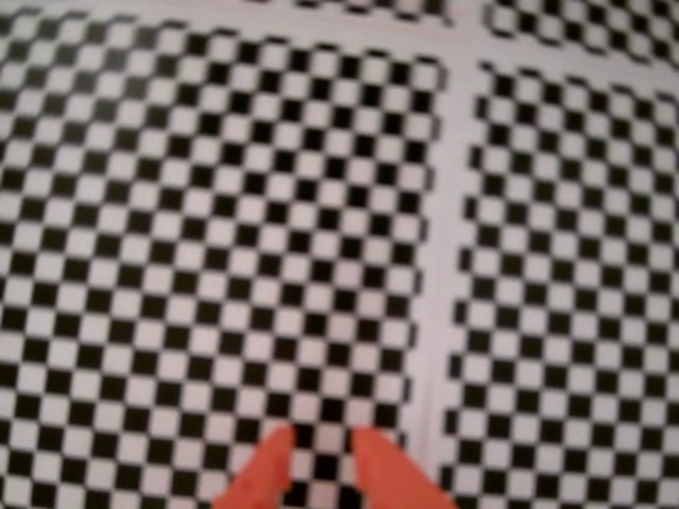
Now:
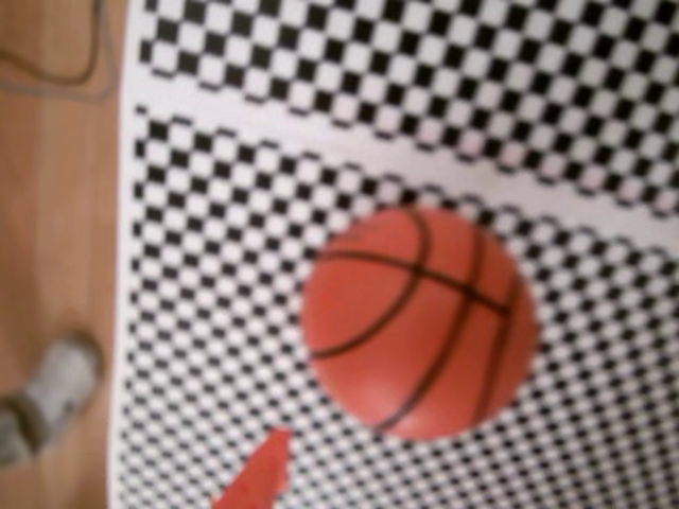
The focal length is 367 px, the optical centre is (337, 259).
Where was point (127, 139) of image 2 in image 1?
out of view
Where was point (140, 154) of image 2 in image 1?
out of view
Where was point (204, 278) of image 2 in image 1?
out of view
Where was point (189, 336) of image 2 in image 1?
out of view
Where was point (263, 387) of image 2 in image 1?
out of view
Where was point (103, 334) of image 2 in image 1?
out of view
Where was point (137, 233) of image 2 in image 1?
out of view
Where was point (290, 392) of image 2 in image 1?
out of view
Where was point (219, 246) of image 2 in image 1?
out of view
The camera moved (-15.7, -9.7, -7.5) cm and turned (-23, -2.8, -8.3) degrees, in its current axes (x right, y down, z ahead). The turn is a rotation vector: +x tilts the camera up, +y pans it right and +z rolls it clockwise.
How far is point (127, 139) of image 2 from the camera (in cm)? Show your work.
Match in image 1: out of view, so can't triangulate
Estimated depth ≈ 11.4 cm
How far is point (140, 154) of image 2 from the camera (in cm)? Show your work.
Match in image 1: out of view, so can't triangulate
Estimated depth ≈ 11.6 cm
